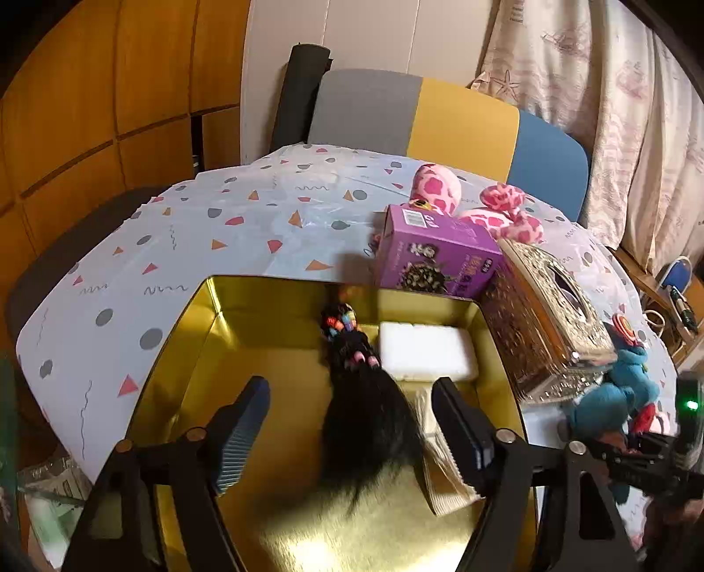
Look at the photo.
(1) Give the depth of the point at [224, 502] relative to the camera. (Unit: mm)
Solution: Roughly 146 millimeters from the viewpoint.
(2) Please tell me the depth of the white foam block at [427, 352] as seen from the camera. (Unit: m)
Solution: Looks like 0.240 meters.
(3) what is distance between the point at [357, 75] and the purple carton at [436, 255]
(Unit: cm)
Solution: It comes to 93.5 centimeters.
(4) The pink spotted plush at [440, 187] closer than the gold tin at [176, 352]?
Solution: Nope.
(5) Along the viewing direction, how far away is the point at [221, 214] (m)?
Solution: Its depth is about 0.422 meters.
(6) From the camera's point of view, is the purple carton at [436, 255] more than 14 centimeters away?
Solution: Yep.
